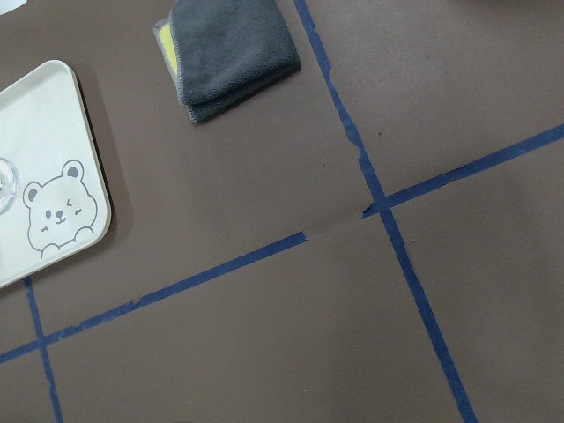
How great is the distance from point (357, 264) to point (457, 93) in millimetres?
162

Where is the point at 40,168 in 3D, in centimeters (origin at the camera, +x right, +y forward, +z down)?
(-27.9, 47.0, -4.8)

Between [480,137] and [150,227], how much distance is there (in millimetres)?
316

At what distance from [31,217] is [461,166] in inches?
17.99

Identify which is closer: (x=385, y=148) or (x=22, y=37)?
(x=385, y=148)

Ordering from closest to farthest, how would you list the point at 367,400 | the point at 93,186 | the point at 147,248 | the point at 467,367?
the point at 467,367 → the point at 367,400 → the point at 147,248 → the point at 93,186

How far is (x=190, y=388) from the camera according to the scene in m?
0.385

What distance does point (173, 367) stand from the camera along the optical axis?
0.393 meters

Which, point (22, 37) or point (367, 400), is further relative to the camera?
point (22, 37)

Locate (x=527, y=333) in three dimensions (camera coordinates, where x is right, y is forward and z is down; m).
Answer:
(0.180, 0.300, 0.091)

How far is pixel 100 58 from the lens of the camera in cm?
45.8

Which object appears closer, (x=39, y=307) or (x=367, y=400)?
(x=367, y=400)

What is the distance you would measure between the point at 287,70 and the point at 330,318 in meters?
0.227

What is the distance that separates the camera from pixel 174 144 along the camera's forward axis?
41.5 centimetres

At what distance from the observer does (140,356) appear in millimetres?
406

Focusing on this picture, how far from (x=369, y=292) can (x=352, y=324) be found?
3.1 centimetres

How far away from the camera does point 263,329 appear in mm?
367

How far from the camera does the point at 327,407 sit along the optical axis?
342 mm

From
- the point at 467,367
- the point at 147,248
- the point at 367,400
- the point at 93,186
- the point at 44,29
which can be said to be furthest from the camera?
the point at 44,29

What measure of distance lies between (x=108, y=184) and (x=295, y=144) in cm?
21.2

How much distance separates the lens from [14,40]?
1.664 feet

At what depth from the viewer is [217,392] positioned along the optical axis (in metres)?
0.376

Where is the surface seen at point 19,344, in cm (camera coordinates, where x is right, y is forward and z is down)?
(-29.8, 45.9, 15.2)
